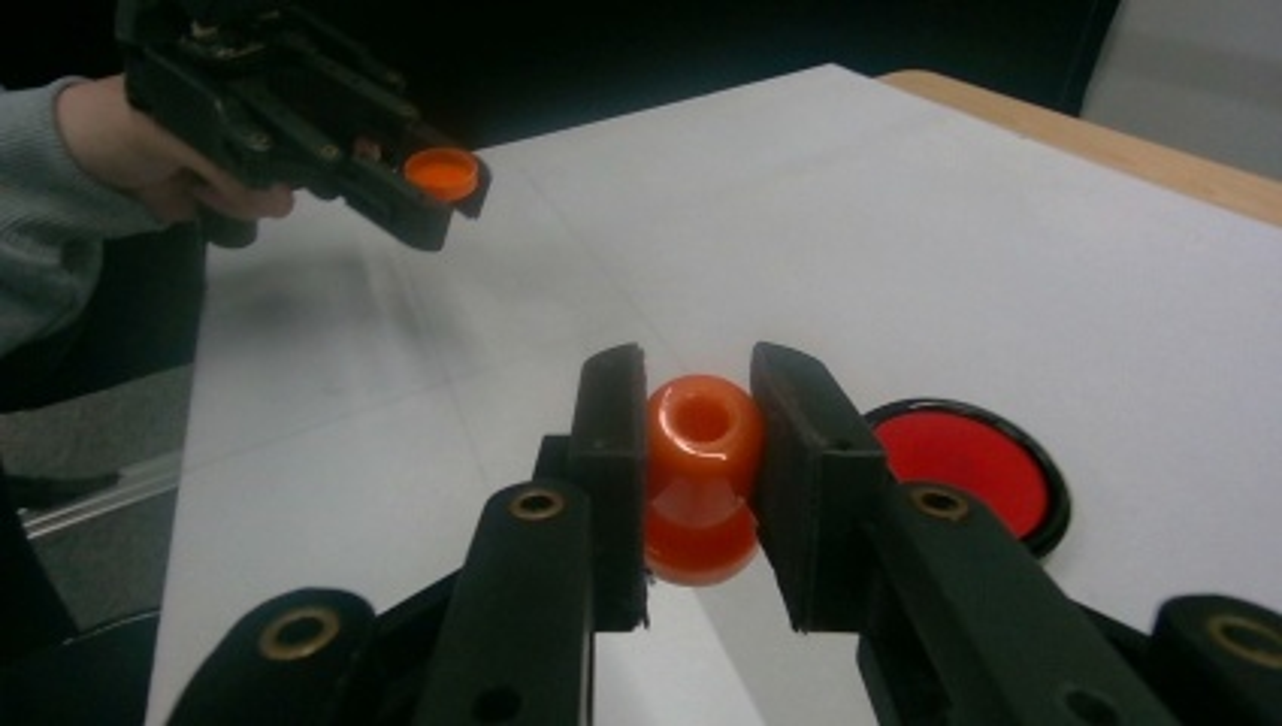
Does nudging the orange cap at (x=442, y=170) toward the right edge of the picture mean closing in on the orange knob at (x=706, y=428) sideways?
Options: yes | no
yes
If pixel size alone were used to judge real size, would that method underestimate or overestimate the orange cap at (x=442, y=170) relative to the orange knob at (x=706, y=428)?
Options: overestimate | underestimate
underestimate
Would the orange cap at (x=442, y=170) get closer to the centre if the camera's view shifted right?
Options: no | yes
no
